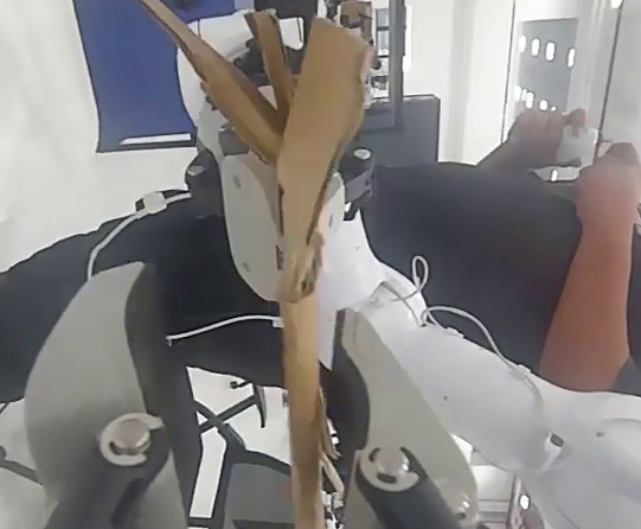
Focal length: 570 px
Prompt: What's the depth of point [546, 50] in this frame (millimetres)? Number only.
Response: 7583

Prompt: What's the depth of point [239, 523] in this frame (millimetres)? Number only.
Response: 1745

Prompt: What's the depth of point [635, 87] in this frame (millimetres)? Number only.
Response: 6785

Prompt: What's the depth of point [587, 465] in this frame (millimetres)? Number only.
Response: 487

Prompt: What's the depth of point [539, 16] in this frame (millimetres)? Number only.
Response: 7508

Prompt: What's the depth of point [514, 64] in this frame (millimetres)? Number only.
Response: 7614

